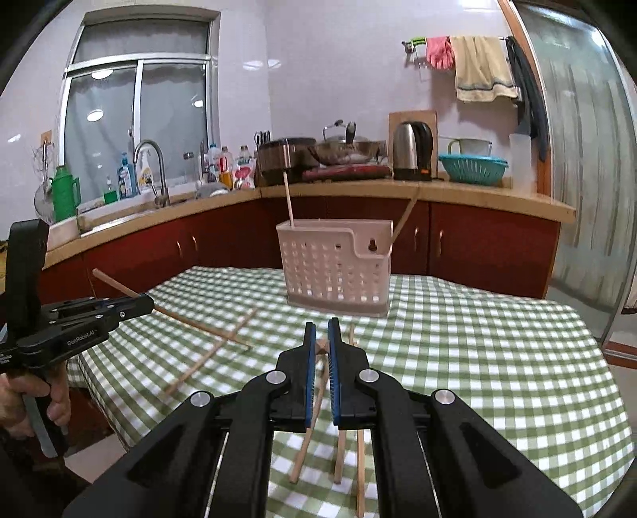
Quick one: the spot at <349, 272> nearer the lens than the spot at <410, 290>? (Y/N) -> Y
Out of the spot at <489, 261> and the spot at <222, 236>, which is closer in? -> the spot at <489, 261>
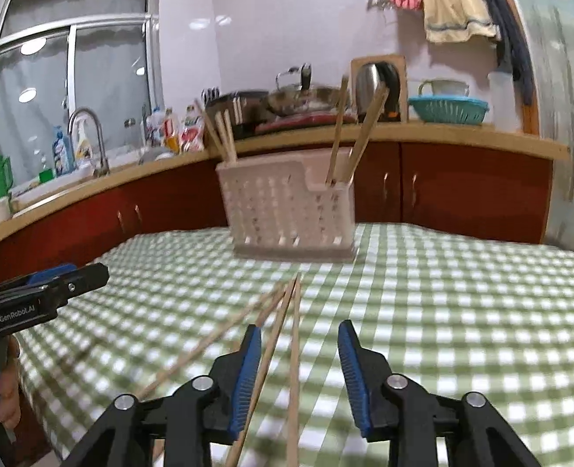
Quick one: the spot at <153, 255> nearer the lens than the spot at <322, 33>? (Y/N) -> Y
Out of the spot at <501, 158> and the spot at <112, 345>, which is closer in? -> the spot at <112, 345>
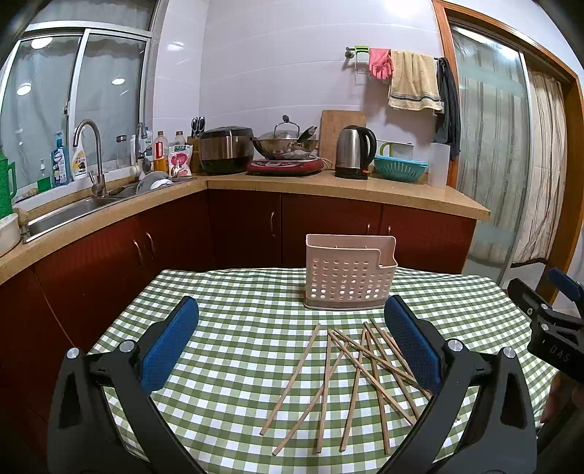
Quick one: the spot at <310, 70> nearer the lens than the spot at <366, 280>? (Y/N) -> N
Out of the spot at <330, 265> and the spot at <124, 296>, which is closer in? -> the spot at <330, 265>
